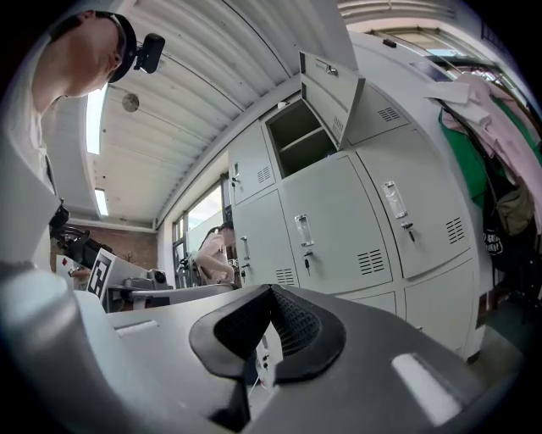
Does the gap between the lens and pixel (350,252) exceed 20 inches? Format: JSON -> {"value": false}
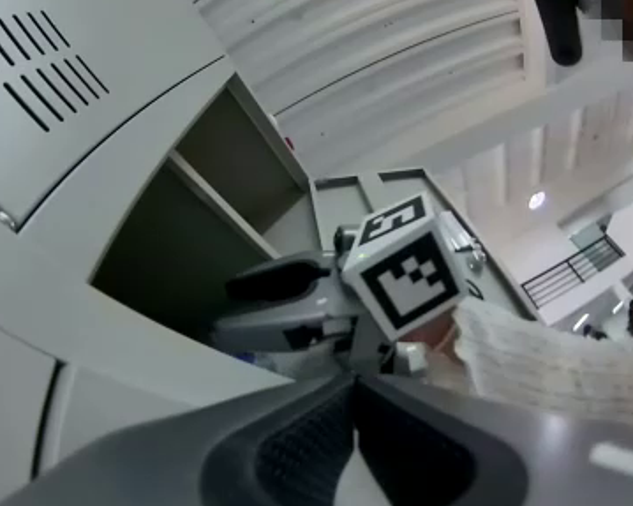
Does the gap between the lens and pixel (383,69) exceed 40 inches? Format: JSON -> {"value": true}
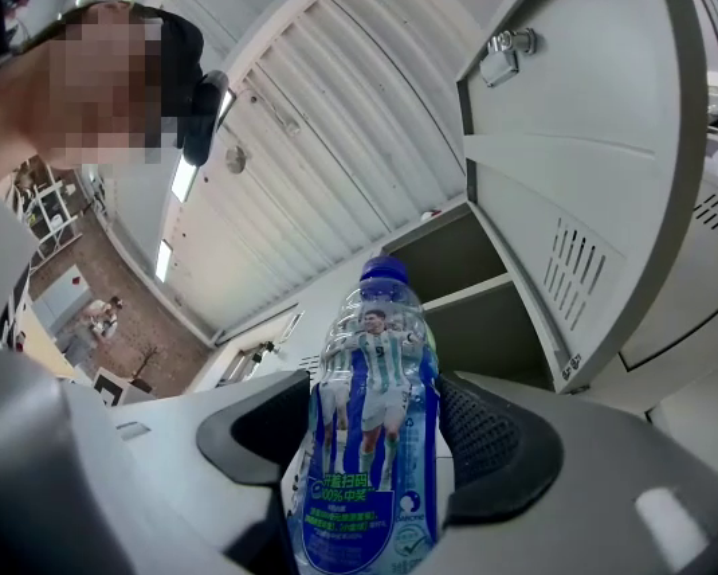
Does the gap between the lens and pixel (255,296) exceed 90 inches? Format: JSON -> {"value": true}
